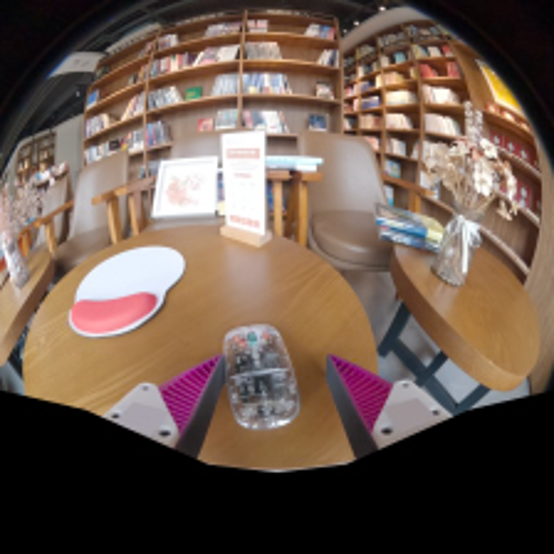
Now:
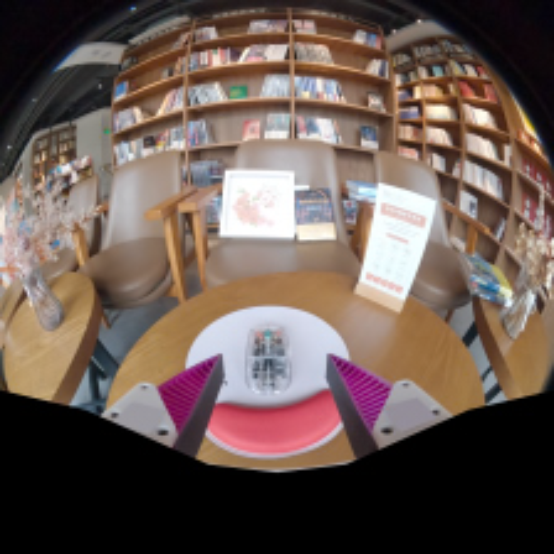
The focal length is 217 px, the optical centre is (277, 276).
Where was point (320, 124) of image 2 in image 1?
[265, 116]
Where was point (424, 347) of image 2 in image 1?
[271, 272]
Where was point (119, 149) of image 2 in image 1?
[89, 154]
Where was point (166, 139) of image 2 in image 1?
[129, 142]
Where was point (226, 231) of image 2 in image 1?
[158, 212]
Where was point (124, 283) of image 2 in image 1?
[76, 258]
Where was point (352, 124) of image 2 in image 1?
[301, 114]
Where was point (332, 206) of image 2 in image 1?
hidden
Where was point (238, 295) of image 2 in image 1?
[131, 244]
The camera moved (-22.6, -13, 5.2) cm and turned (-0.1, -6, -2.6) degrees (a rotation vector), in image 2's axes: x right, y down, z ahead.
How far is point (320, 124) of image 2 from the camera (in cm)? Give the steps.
In image 1: (265, 116)
Lens distortion: too large to triangulate
Estimated depth ≈ 140.4 cm
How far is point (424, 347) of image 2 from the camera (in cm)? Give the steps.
In image 1: (271, 272)
Lens distortion: too large to triangulate
Estimated depth ≈ 29.5 cm
